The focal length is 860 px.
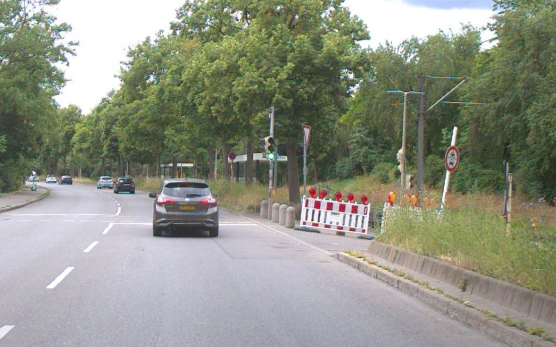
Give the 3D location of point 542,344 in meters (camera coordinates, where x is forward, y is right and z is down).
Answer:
(7.79, 2.33, 1.44)

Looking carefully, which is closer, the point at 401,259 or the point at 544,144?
the point at 401,259

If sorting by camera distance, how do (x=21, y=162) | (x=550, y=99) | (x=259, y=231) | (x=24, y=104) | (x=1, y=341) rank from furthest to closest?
(x=21, y=162) → (x=24, y=104) → (x=550, y=99) → (x=259, y=231) → (x=1, y=341)

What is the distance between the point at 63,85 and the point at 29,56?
8.40 meters

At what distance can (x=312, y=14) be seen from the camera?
1430 inches

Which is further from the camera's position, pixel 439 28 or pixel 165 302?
pixel 439 28

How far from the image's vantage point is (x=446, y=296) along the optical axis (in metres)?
10.6

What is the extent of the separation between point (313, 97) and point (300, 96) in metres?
0.57

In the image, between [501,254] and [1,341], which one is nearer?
[1,341]

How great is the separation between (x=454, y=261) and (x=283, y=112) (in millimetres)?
25812

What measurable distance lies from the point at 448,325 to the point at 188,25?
3813cm

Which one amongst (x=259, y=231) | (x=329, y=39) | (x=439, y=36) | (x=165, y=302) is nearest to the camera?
(x=165, y=302)

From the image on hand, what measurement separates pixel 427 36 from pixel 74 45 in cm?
2645

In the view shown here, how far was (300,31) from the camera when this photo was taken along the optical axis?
1472 inches

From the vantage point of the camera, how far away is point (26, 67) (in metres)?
63.0

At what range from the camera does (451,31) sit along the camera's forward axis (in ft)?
216

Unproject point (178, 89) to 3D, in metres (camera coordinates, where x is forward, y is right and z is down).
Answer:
(42.50, -4.94, -4.00)

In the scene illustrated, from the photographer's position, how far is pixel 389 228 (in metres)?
16.2

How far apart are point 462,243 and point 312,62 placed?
24.2m

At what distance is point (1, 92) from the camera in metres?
58.6

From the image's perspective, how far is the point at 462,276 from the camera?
11373 millimetres

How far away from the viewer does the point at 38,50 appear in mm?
61209

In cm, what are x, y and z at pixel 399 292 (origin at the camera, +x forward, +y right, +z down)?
(1201, 167, 157)
